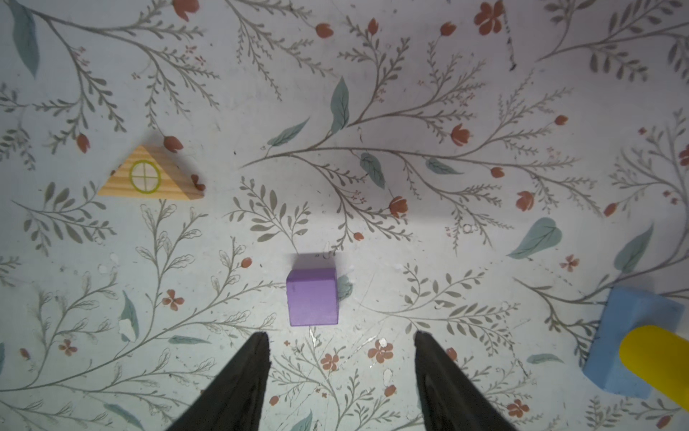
<question>Could you tell me whether the small purple wooden cube at (313, 297) would fit into a gap 1.6 centimeters wide?</question>
<answer>nope</answer>
<question>how far away is the light blue block at (608, 343) from the small purple wooden cube at (313, 297)</question>
<answer>18.9 centimeters</answer>
<question>If I'm looking through this camera, how far away is the small purple wooden cube at (313, 297)?</question>
<answer>14.6 centimeters</answer>
